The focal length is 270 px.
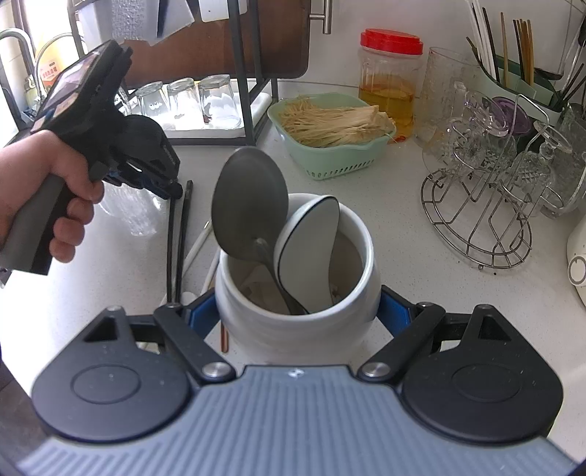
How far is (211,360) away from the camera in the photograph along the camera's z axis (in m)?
0.060

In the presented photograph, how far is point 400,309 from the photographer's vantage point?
9.7 cm

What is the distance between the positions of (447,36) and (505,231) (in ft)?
1.016

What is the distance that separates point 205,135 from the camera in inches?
14.81

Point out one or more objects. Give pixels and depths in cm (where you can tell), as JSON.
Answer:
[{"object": "white spoon", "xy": [307, 242], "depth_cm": 10.4}, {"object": "metal spoon", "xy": [249, 200], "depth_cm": 9.0}, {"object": "red-lidded jar", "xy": [390, 81], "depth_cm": 31.9}, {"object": "wire glass rack", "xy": [486, 204]}, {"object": "white ceramic holder", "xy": [351, 293]}, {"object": "utensil caddy", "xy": [512, 66]}]

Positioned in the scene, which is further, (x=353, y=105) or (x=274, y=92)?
(x=274, y=92)

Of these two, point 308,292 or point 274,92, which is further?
point 274,92

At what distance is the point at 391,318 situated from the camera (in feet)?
0.340

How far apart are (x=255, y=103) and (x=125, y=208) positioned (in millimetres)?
285

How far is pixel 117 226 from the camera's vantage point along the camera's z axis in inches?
11.32

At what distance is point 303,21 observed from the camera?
0.996 feet

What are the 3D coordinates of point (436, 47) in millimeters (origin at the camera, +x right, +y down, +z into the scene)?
(215, -273, 311)

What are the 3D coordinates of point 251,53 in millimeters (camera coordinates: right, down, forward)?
(-67, -252, 338)

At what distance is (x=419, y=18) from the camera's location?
0.295 m

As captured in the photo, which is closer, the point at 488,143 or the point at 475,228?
the point at 488,143

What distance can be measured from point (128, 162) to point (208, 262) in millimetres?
127

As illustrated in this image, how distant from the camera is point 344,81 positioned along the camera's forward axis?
424 mm

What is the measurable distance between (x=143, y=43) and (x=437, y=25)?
0.485 m
